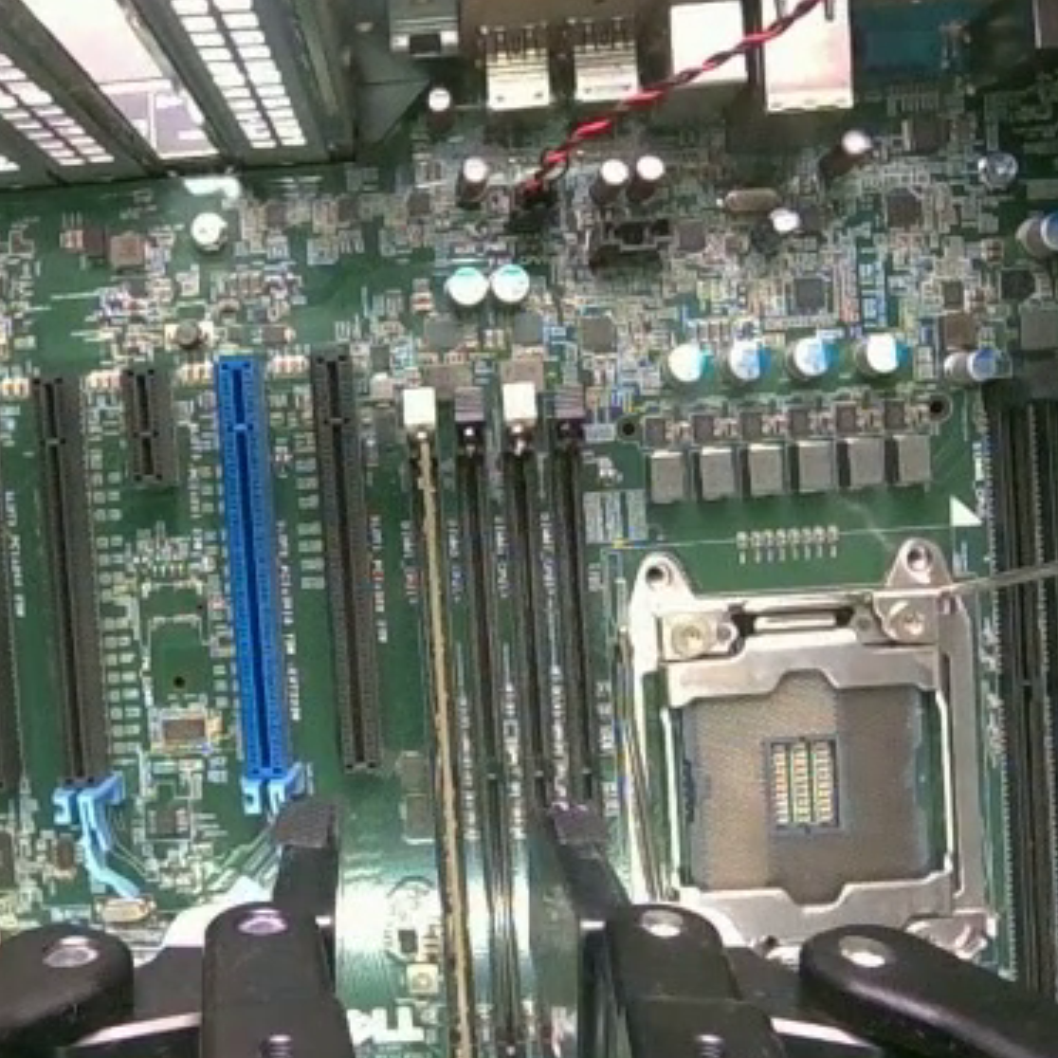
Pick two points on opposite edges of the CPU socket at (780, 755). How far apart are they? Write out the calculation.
True size ≈ 7.4 cm
Endpoints: (636, 764), (979, 745)
Apparent size = sqrt((979 - 636)^2 + (764 - 745)^2) = 344 px
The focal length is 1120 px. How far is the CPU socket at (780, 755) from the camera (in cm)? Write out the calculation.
Distance from the camera = focal length * true size / apparent size = 1120 * 7.4 / 344 = 24.1 cm
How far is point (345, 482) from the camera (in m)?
0.240
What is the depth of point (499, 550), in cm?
24.5
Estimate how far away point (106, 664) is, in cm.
25.2
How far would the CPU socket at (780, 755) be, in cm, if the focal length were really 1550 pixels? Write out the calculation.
Distance from the camera = focal length * true size / apparent size = 1550 * 7.4 / 344 = 33.3 cm
